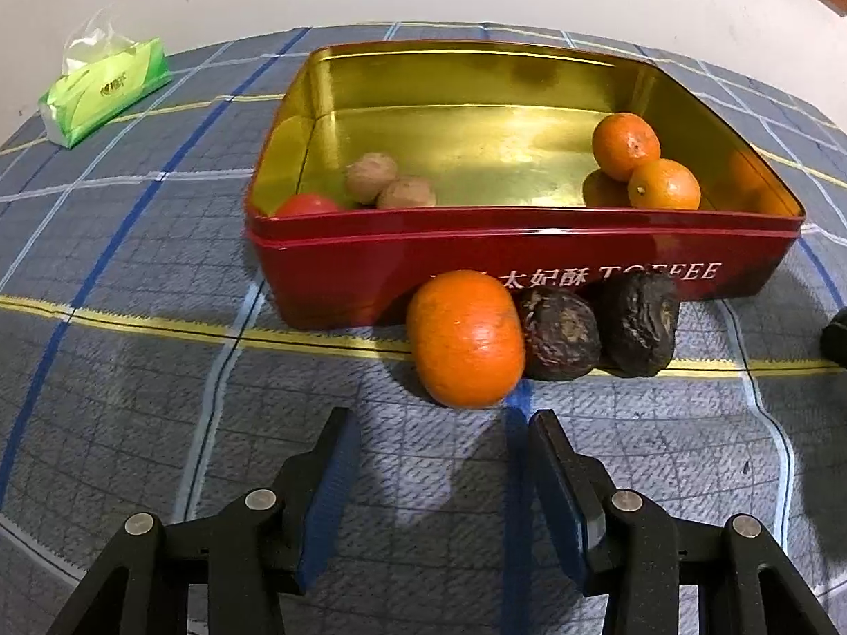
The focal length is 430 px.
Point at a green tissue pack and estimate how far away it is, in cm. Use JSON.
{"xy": [126, 72], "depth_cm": 27.8}
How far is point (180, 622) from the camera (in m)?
0.050
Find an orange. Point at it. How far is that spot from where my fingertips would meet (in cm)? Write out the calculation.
Where the fingertips would meet: pixel (441, 418), depth ~ 13.1 cm
Orange: pixel (464, 321), depth ~ 11.2 cm
Forward = object depth - fingertip depth = 11.2 - 13.1 = -1.9 cm
Right of the fingertips ~ 0.6 cm
Down from the fingertips ~ -3.1 cm
Total distance = sqrt(forward**2 + right**2 + down**2) = sqrt((-1.9)**2 + 0.6**2 + (-3.1)**2) = 3.7 cm
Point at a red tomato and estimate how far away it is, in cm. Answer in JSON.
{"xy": [306, 202], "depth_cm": 15.1}
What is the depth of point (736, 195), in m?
0.191
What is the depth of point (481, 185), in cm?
21.0
